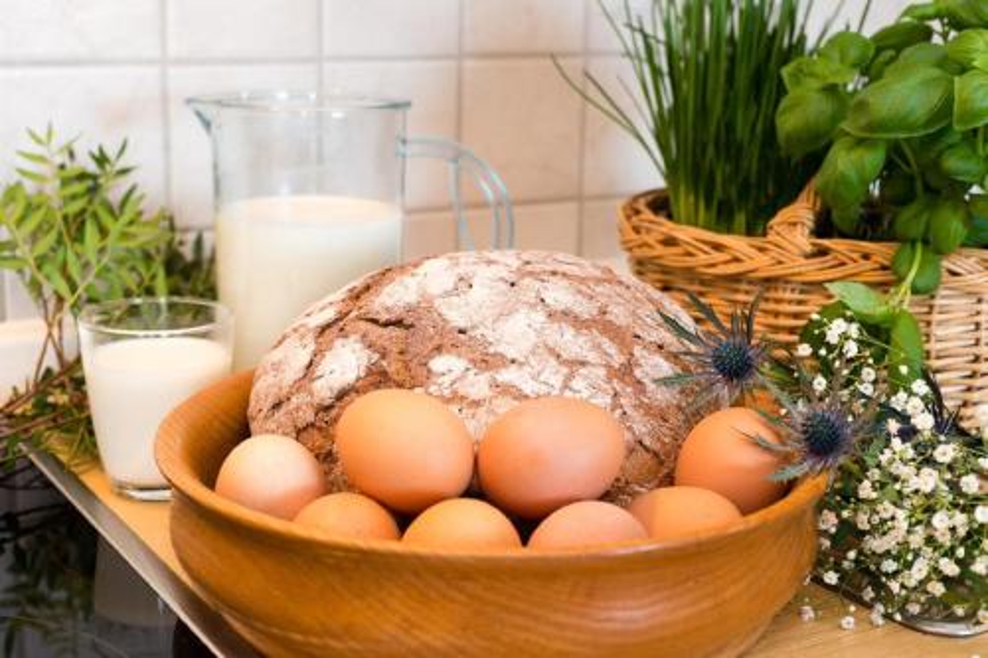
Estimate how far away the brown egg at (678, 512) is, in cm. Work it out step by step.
Edges: (635, 518), (731, 502)
Physical size: about 4.1 cm
Size in the image = sqrt((731 - 635)^2 + (518 - 502)^2) = 97 px
Focal length: about 2380 px
Depth = focal length * physical size / size in the image = 2380 * 4.1 / 97 = 100.6 cm
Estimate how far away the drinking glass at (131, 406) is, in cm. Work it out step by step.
Edges: (154, 297), (154, 499)
Physical size: about 10.2 cm
Size in the image = 499 - 297 = 202 px
Depth = focal length * physical size / size in the image = 2380 * 10.2 / 202 = 120.2 cm
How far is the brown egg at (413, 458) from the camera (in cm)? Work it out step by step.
Edges: (335, 450), (475, 451)
Physical size: about 5.9 cm
Size in the image = sqrt((475 - 335)^2 + (451 - 450)^2) = 140 px
Depth = focal length * physical size / size in the image = 2380 * 5.9 / 140 = 100.3 cm
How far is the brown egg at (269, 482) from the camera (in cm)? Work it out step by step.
Edges: (214, 485), (325, 485)
Physical size: about 4.7 cm
Size in the image = 325 - 214 = 111 px
Depth = focal length * physical size / size in the image = 2380 * 4.7 / 111 = 100.8 cm
